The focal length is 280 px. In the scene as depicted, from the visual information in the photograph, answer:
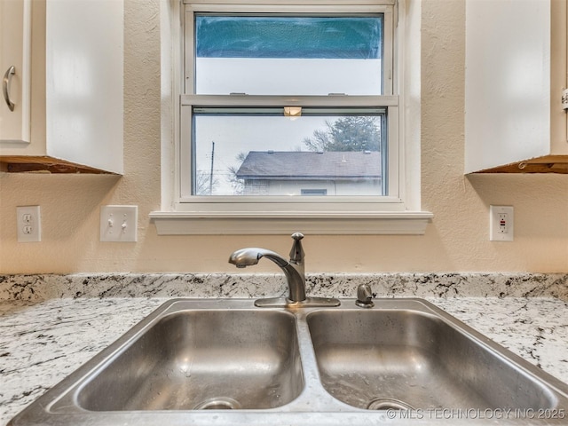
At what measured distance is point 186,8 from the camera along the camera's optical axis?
1101 mm

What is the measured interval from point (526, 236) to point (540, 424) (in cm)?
76

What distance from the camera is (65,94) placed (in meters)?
0.70

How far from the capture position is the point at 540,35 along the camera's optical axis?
665 mm

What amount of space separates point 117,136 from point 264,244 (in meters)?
0.60

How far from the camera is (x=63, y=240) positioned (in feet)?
3.10

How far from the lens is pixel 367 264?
38.1 inches

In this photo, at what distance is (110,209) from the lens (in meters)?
0.95

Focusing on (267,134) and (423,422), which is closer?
(423,422)

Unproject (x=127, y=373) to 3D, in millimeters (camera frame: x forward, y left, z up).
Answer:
(633, 349, -357)

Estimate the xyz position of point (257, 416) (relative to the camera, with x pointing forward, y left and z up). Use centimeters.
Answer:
(42, 4, -30)

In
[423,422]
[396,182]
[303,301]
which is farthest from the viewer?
[396,182]

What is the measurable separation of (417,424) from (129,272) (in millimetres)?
902

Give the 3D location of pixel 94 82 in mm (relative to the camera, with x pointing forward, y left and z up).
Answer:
(829, 553, 380)

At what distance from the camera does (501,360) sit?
0.59m

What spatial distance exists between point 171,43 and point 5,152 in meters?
0.68

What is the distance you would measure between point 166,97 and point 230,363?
2.97 feet

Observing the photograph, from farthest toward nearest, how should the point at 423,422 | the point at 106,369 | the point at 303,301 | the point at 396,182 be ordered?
the point at 396,182 > the point at 303,301 > the point at 106,369 > the point at 423,422

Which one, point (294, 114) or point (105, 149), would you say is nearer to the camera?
point (105, 149)

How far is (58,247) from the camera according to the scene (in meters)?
0.95

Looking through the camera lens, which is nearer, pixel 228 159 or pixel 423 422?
pixel 423 422

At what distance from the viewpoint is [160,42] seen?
0.97m

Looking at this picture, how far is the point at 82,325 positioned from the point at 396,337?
0.86 meters
